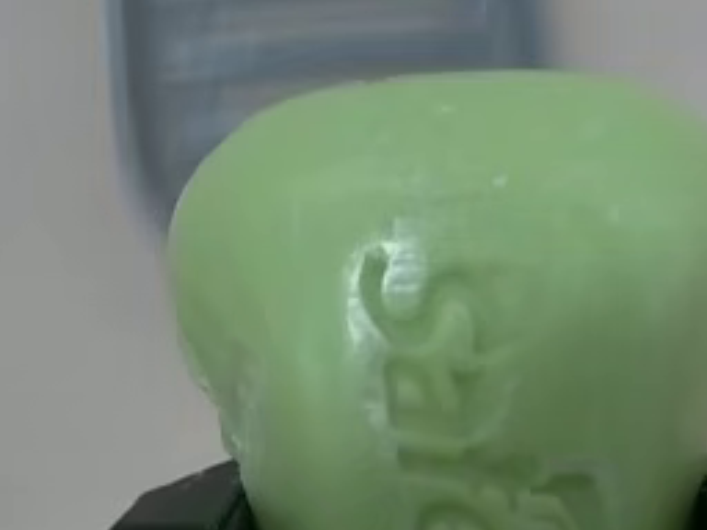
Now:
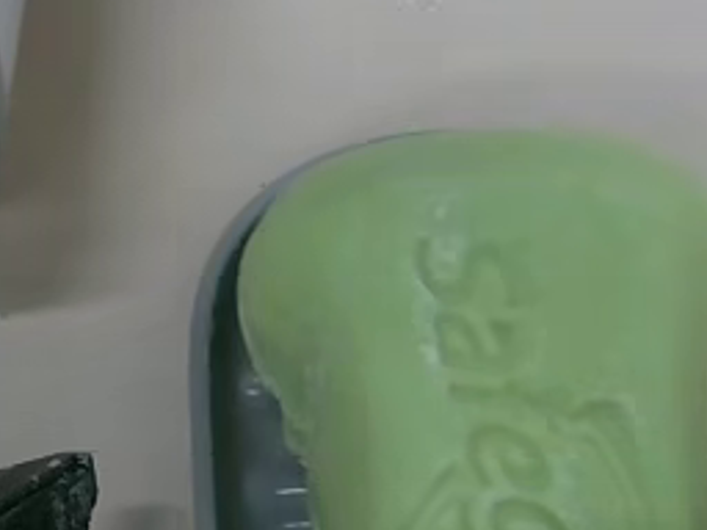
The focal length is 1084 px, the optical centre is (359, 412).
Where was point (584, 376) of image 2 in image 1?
moved
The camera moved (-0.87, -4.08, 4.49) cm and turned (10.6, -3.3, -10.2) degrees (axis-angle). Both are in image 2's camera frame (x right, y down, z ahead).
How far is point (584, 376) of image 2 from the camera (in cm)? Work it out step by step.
In image 1: it moved, so can't triangulate
Estimated depth ≈ 9.1 cm
